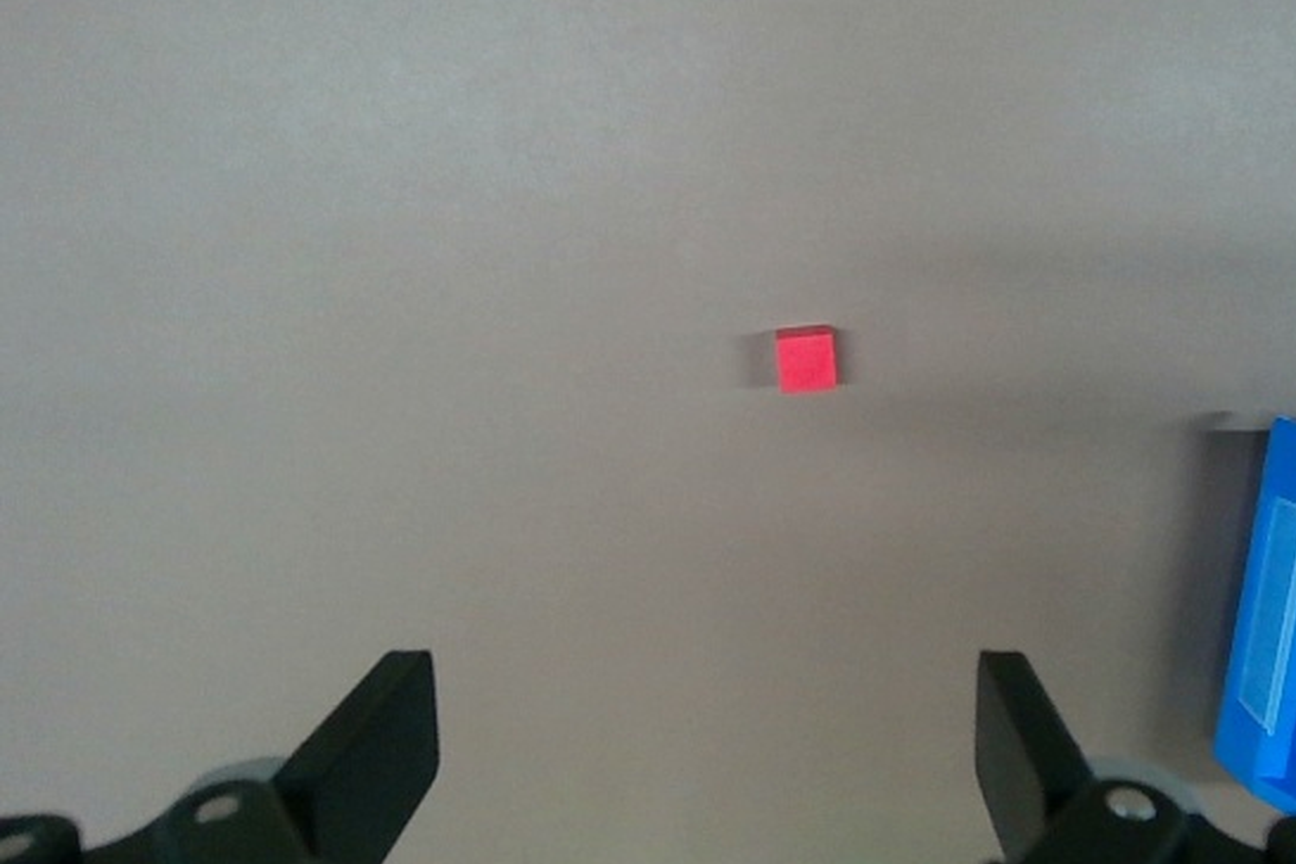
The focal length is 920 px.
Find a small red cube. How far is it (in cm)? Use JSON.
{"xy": [803, 347], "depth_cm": 57.5}
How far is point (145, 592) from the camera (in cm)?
63.1
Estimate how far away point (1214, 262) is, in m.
0.58
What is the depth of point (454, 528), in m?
0.62
